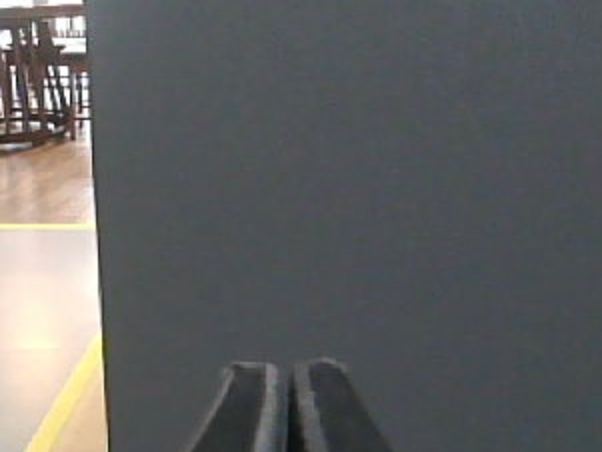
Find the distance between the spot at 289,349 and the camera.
Its depth is about 21 in.
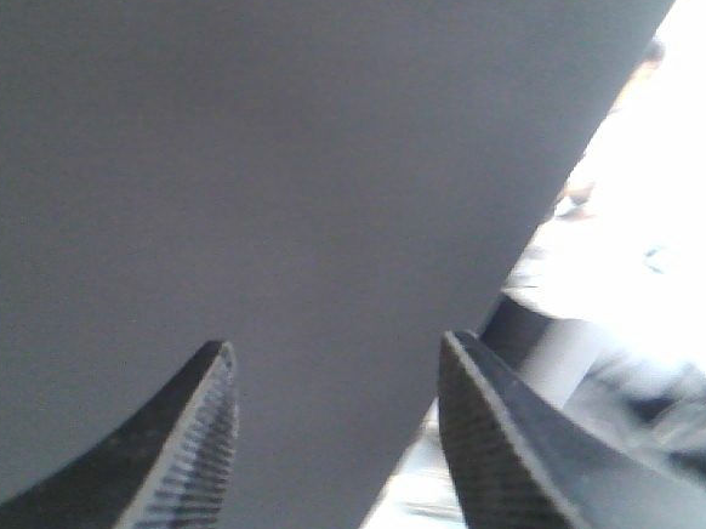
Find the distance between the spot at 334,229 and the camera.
Its depth is about 13 in.
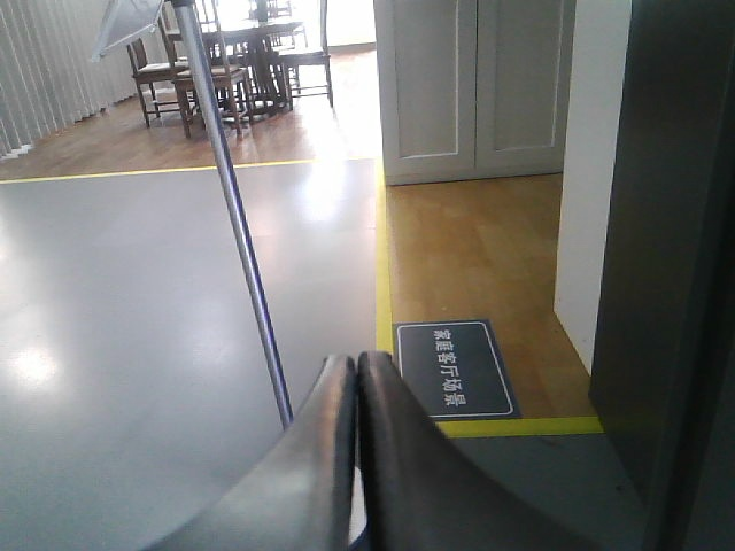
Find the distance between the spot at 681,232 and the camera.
Its depth is about 35 in.
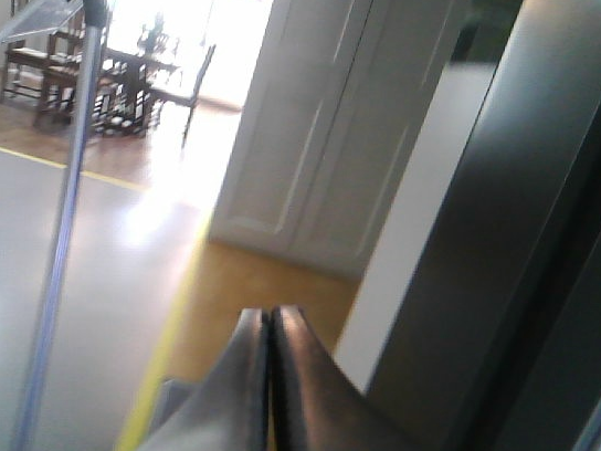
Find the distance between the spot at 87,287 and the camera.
Its depth is about 82 in.
